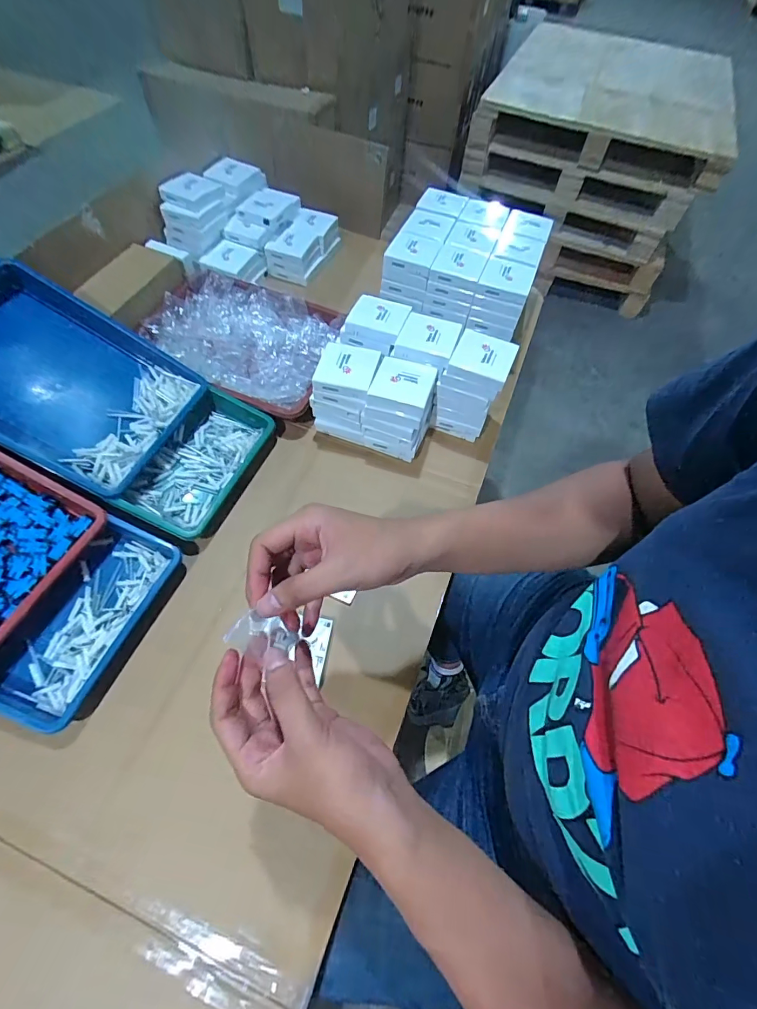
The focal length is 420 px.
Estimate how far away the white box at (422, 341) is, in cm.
64.0
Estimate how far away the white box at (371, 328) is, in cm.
66.5
